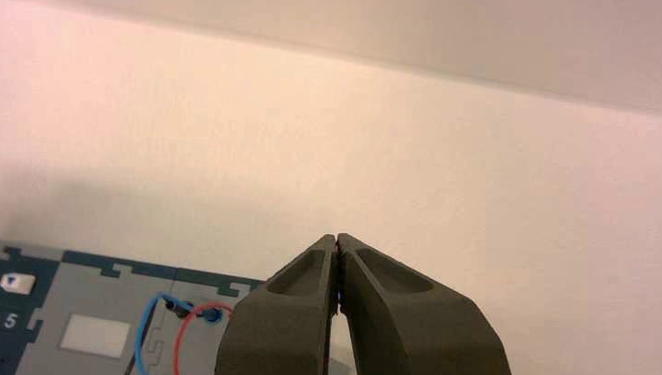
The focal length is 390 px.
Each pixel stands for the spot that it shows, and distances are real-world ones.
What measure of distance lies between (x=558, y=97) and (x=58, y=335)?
56.5 cm

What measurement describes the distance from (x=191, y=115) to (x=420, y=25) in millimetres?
288

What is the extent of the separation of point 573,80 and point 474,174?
0.543 feet

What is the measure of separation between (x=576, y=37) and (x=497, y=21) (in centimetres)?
8.1

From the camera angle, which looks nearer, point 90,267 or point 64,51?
point 90,267

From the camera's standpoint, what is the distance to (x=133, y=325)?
0.285 m

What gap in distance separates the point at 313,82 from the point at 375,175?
0.492 feet

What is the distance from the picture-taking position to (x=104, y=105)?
0.472m

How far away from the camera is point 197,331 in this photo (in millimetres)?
284

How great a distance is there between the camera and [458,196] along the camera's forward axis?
423 mm

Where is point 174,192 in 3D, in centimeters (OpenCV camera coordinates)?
(-17.3, 0.6, 42.1)

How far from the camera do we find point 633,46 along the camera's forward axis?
1.325 feet

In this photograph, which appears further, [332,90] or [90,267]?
[332,90]

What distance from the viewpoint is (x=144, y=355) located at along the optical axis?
0.277 metres

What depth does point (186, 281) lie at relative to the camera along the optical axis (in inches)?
11.80

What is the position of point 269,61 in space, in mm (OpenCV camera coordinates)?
(-81, -165, 504)

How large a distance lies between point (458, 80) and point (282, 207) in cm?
27.3

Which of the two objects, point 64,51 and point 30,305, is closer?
point 30,305

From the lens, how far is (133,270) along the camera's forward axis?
302mm

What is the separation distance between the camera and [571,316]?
374 mm

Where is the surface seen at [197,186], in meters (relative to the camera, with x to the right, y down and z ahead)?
(-0.149, -0.002, 0.425)
